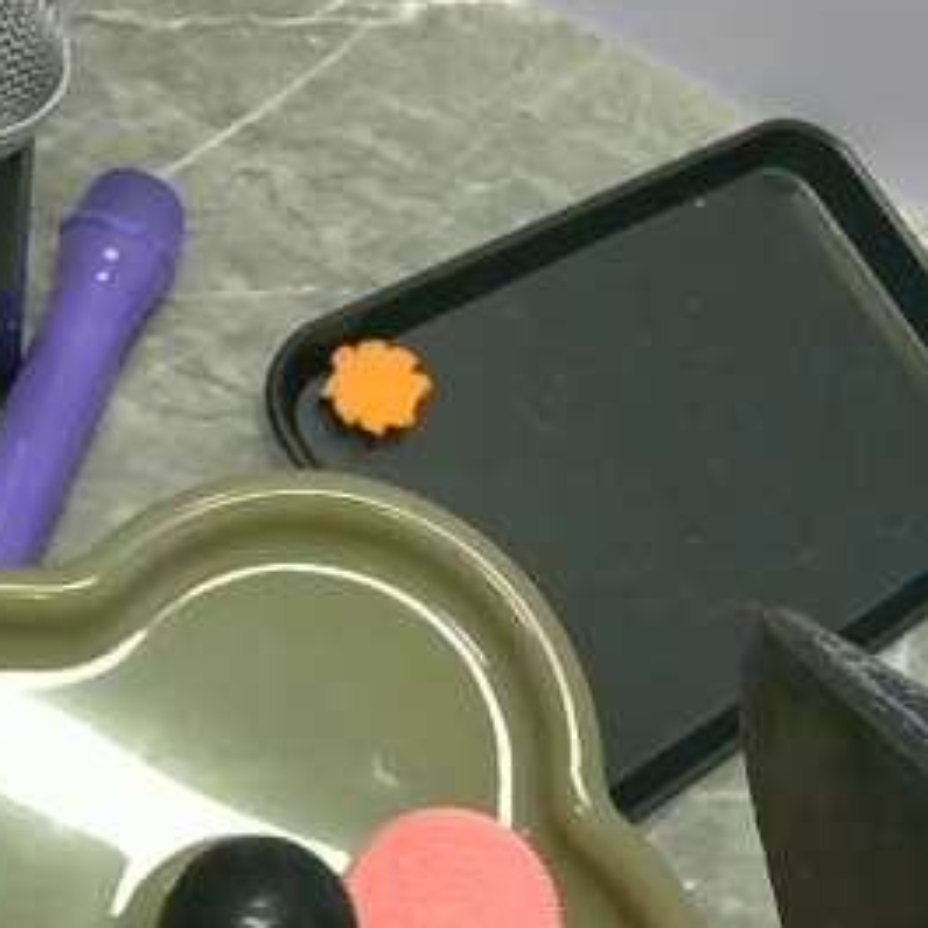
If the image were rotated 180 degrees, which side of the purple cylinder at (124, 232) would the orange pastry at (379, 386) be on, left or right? left
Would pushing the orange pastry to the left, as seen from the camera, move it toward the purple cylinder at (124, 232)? yes
